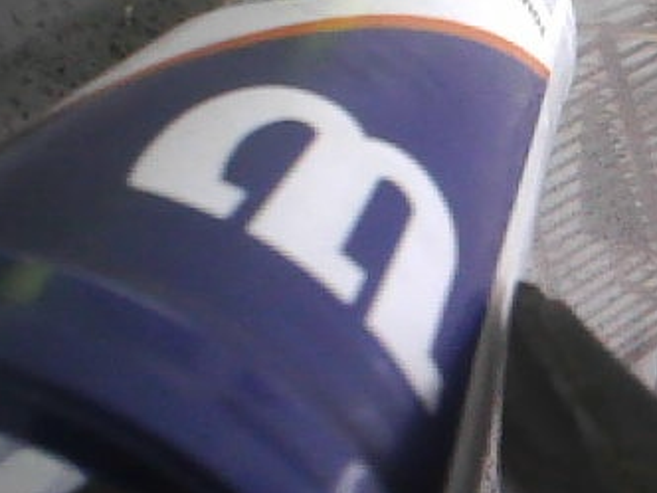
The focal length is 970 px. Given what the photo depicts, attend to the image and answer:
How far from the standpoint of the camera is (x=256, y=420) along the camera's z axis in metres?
0.08

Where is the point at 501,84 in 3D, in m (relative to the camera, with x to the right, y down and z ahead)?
(0.025, -0.023, 0.137)

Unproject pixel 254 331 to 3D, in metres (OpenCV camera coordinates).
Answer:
(-0.006, 0.007, 0.082)

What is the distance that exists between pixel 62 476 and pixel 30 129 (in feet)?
0.13

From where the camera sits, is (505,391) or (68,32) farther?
(68,32)

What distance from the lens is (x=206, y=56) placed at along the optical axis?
0.12 meters

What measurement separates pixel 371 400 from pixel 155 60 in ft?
0.17

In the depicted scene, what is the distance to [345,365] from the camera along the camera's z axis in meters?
0.09

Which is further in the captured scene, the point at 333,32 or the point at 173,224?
the point at 333,32

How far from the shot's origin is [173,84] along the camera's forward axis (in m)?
0.11

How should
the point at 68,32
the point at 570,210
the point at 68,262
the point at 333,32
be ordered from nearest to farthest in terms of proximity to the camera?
the point at 68,262 < the point at 333,32 < the point at 68,32 < the point at 570,210

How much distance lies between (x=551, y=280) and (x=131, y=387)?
34.6 cm

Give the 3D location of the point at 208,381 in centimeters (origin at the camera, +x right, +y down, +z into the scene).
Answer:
(-0.9, 1.0, 7.8)

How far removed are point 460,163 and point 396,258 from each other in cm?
2.2

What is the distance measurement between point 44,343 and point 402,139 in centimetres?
5.0

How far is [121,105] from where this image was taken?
4.13 inches

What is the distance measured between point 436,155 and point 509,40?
4.4cm

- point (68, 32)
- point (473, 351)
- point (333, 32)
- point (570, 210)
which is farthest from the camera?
point (570, 210)

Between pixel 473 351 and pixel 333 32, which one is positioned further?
pixel 333 32

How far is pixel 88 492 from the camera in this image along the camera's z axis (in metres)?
0.08

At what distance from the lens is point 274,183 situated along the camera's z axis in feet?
0.32

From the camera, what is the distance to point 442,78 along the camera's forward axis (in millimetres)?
125

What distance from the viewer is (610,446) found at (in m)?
0.08
